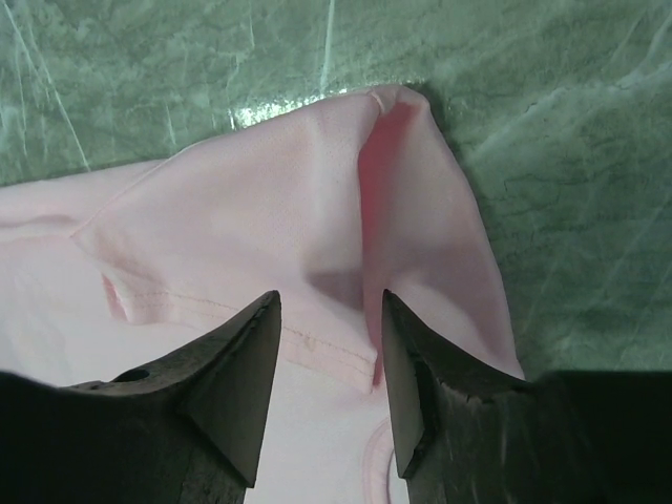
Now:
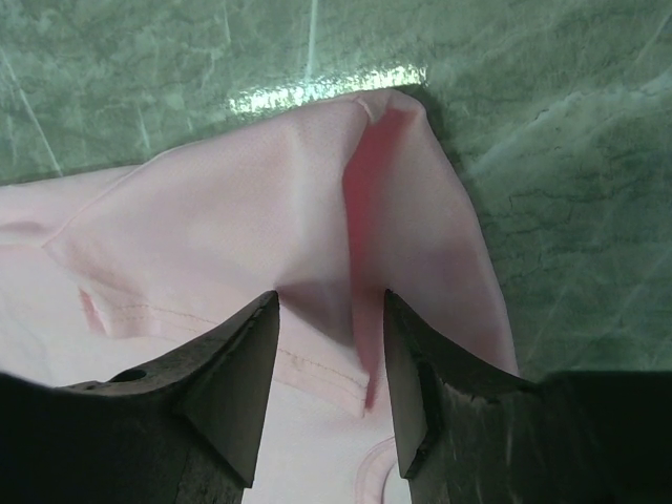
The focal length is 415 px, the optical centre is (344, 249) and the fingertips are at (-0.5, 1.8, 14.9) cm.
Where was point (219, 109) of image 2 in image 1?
[242, 106]
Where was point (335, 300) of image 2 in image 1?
[347, 278]
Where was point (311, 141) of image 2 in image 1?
[329, 129]
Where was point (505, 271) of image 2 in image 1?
[502, 250]
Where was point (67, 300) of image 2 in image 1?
[91, 288]
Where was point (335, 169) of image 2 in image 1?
[351, 154]
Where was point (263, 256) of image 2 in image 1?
[279, 242]
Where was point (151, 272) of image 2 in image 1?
[173, 260]
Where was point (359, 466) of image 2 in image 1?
[366, 443]
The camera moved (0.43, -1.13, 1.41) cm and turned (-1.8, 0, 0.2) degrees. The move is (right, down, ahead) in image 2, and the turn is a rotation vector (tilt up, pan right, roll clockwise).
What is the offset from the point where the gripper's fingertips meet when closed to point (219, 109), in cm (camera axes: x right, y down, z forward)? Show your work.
Same point in image 1: (242, 106)
Lens distortion: small
Corrected for the turn = (242, 106) rotated by (1.8, 0, -0.2) degrees = (240, 92)
Parallax in x = 240 − 219 = 21 px
Pixels from centre = 240 − 344 = -104 px
Depth = (focal length × move right − pixels from centre × move ahead) ÷ parallax = (415 × 0.43 − (-104) × 1.41) ÷ 21 = (178.45 − (-146.64)) ÷ 21 = 325.09 ÷ 21 = 15.5 cm
Right of the camera = (x − centre x) × depth ÷ focal length = (219 − 344) × 15.5 ÷ 415 = -4.7 cm
Down from the camera = (y − centre y) × depth ÷ focal length = (109 − 249) × 15.5 ÷ 415 = -5.2 cm
From the fingertips = (right, down, depth) − fingertips = (-4.7, -5.2, 15.5) − (-0.5, 1.8, 14.9) = (-4.2, -7.0, 0.6) cm
If I closed now, would that point be between the fingertips? no
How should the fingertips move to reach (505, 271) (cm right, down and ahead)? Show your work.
Same point in image 1: (502, 250)
Lens distortion: small
Corrected for the turn = (502, 250) rotated by (1.8, 0, -0.2) degrees = (502, 236)
Parallax in y = 236 − 271 = -35 px
Pixels from centre = 236 − 249 = -13 px
Depth = (focal length × move down − pixels from centre × move ahead) ÷ parallax = (415 × (-1.13) − (-13) × 1.41) ÷ (-35) = (-468.95 − (-18.33)) ÷ (-35) = -450.62 ÷ (-35) = 12.9 cm
Right of the camera = (x − centre x) × depth ÷ focal length = (505 − 344) × 12.9 ÷ 415 = 5.0 cm
Down from the camera = (y − centre y) × depth ÷ focal length = (271 − 249) × 12.9 ÷ 415 = 0.7 cm
From the fingertips = (right, down, depth) − fingertips = (5.0, 0.7, 12.9) − (-0.5, 1.8, 14.9) = (5.5, -1.1, -2.0) cm
If I closed now, would that point be between the fingertips? no
